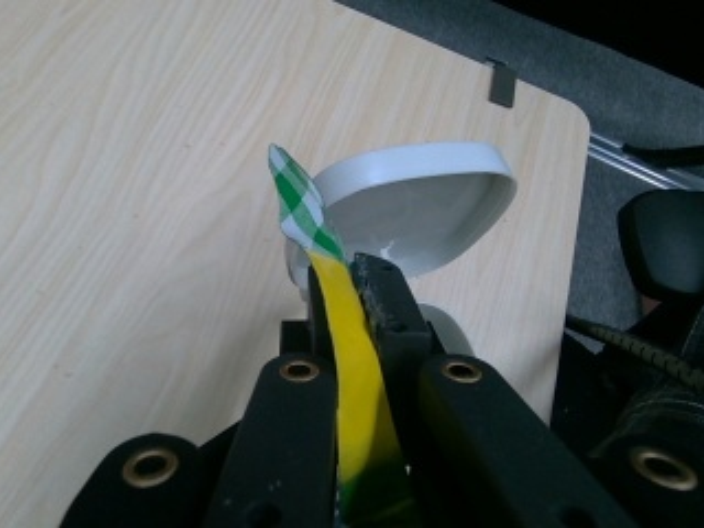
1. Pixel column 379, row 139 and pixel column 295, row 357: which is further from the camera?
pixel column 379, row 139
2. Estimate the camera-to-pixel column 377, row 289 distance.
0.10 m
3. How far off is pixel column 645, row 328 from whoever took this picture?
0.52 m
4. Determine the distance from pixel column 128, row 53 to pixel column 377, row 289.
0.35 m
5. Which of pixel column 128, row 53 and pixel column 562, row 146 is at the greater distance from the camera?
pixel column 562, row 146
